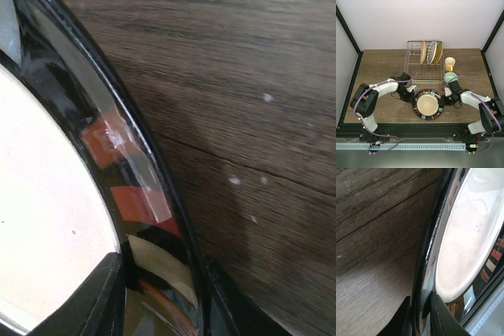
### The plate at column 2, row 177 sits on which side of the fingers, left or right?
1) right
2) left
2

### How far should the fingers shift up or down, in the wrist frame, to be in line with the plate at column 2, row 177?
0.017 m up.

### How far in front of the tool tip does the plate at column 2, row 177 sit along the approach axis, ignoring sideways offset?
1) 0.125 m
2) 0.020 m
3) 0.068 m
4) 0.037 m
4

